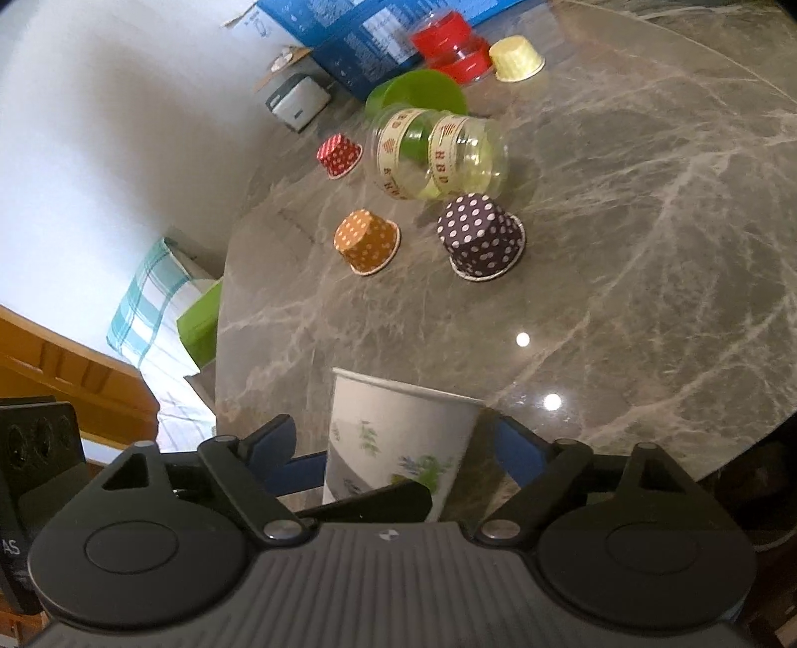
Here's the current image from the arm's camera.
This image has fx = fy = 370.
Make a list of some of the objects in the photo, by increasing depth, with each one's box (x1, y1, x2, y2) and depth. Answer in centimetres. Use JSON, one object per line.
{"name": "red polka dot cupcake liner", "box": [437, 193, 526, 282], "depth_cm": 19.4}
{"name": "clear plastic jar", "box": [368, 105, 509, 200], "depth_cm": 21.2}
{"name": "green plastic cup", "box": [365, 68, 468, 119], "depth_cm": 24.7}
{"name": "yellow cupcake liner", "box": [489, 35, 545, 82], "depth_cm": 24.8}
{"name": "orange polka dot cupcake liner", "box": [333, 209, 400, 276], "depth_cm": 26.4}
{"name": "red plastic container", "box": [410, 8, 492, 85], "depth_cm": 27.2}
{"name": "red polka dot cupcake liner", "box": [316, 133, 363, 179], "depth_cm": 36.2}
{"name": "blue cardboard box", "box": [258, 0, 521, 101], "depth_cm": 36.5}
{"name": "plaid cloth", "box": [107, 239, 215, 452], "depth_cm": 85.7}

